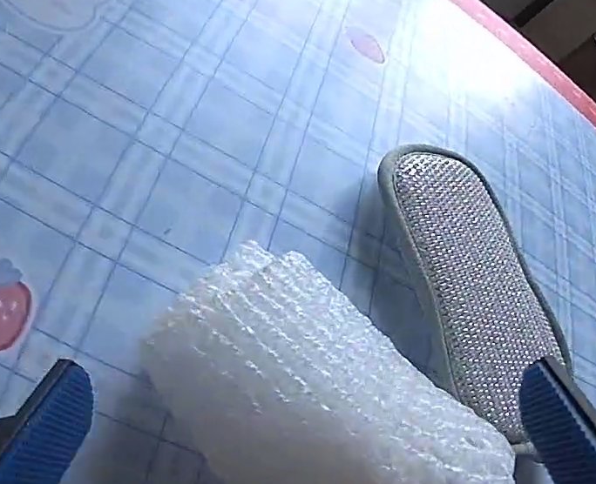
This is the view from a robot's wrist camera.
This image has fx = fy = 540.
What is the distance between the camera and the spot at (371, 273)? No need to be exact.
24 centimetres
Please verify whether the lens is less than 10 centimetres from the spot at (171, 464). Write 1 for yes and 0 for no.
0
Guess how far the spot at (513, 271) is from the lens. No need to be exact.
26 centimetres
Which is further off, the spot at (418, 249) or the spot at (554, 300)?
The spot at (554, 300)
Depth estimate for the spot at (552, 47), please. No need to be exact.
133 centimetres
